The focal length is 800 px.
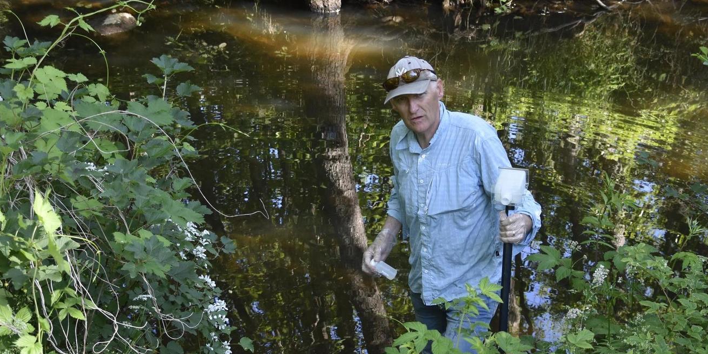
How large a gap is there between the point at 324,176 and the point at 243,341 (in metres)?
3.09

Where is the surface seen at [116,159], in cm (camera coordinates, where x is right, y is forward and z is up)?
(-87, 303, 7)

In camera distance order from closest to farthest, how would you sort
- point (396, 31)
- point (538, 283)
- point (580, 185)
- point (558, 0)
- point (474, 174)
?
point (474, 174) < point (538, 283) < point (580, 185) < point (396, 31) < point (558, 0)

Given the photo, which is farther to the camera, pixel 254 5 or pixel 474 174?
pixel 254 5

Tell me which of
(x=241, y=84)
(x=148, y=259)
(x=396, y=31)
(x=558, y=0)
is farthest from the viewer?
(x=558, y=0)

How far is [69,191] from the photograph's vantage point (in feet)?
9.70

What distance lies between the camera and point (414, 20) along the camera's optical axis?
11560mm

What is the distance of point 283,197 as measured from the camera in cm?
591

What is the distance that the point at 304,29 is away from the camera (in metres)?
10.9

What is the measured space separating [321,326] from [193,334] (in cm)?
89

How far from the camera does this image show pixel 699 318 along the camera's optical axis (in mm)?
2992

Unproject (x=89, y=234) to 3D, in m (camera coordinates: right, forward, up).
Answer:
(-0.92, 2.89, -0.20)

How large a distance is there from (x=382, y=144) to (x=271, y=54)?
10.5 ft

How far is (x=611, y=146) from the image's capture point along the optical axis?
6901mm

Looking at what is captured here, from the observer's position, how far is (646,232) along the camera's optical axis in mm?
5410

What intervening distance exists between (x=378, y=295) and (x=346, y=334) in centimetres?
44

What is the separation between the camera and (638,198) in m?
5.91

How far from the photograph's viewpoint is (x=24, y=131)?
3076 mm

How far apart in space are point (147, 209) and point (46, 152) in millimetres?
392

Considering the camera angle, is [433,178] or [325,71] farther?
[325,71]

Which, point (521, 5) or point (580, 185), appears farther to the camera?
point (521, 5)

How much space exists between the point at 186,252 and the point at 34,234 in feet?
4.23

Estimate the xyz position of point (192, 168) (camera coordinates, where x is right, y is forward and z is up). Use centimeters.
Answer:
(-123, 628, 7)
